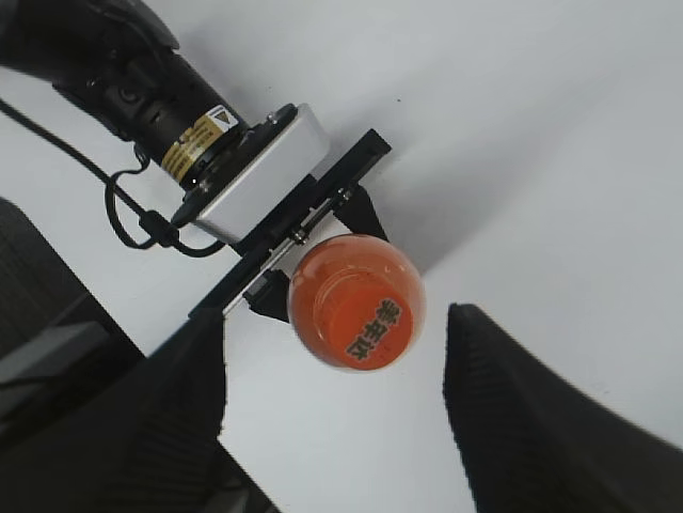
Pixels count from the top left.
distance from the surface at 47,60 to the surface at 471,442 (m)	0.256
3D dist the surface at 12,309 to the surface at 217,188 (m)	1.042
measured depth of the surface at 217,188 (m)	0.238
farther from lens, the surface at 403,397 or the surface at 471,442	surface at 403,397
